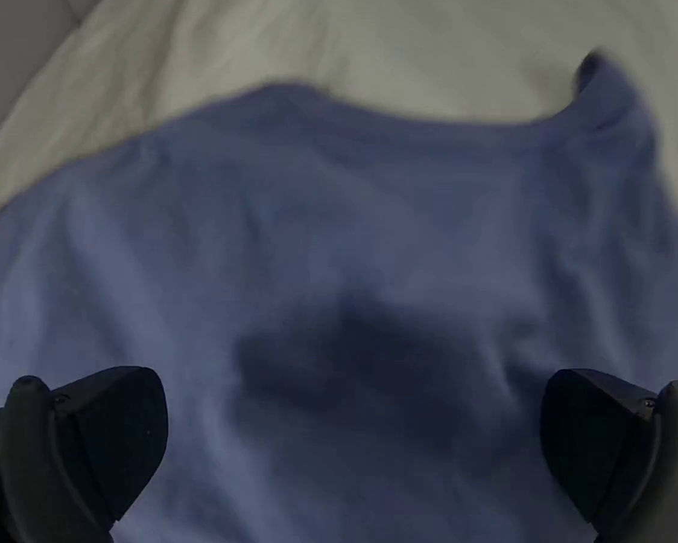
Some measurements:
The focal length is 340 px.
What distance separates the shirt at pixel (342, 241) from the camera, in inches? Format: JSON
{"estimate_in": 5.4}
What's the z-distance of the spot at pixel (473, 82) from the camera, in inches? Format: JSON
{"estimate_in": 5.8}
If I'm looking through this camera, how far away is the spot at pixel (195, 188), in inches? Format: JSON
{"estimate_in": 6.0}
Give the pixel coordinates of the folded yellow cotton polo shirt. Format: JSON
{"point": null}
